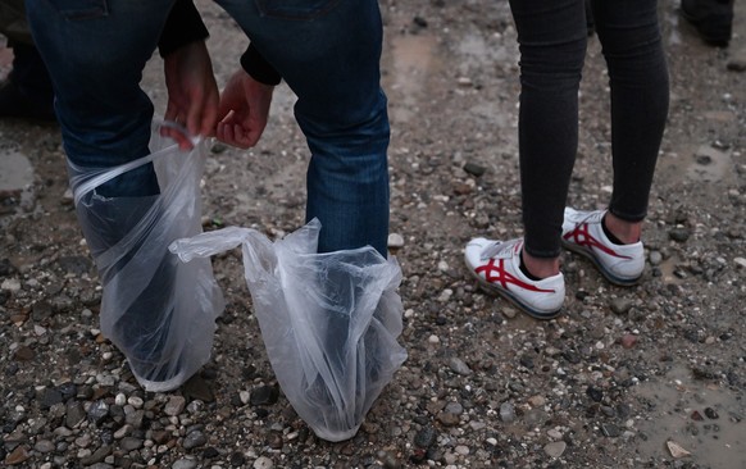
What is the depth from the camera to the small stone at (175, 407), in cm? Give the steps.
Edge pixels: (164, 406), (184, 406)
Physical size parallel to the image plane ≈ 4.2 cm
Apparent size = 184 - 164 = 20 px
Focal length ≈ 850 px
Distance from the camera = focal length × physical size / apparent size = 850 × 4.2 / 20 = 178.5 cm
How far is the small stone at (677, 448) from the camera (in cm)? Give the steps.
Edge pixels: (666, 441), (687, 455)
Physical size parallel to the image plane ≈ 5.3 cm
Apparent size = √((687 - 666)² + (455 - 441)²) = 25 px
Distance from the camera = focal length × physical size / apparent size = 850 × 5.3 / 25 = 180.2 cm
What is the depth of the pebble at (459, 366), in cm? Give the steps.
Edge pixels: (449, 360), (470, 373)
Physical size parallel to the image plane ≈ 5.6 cm
Apparent size = √((470 - 449)² + (373 - 360)²) = 25 px
Distance from the camera = focal length × physical size / apparent size = 850 × 5.6 / 25 = 190.4 cm
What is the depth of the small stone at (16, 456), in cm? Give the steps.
Edge pixels: (5, 464), (26, 448)
Physical size parallel to the image plane ≈ 5.3 cm
Apparent size = √((26 - 5)² + (464 - 448)²) = 26 px
Distance from the camera = focal length × physical size / apparent size = 850 × 5.3 / 26 = 173.3 cm
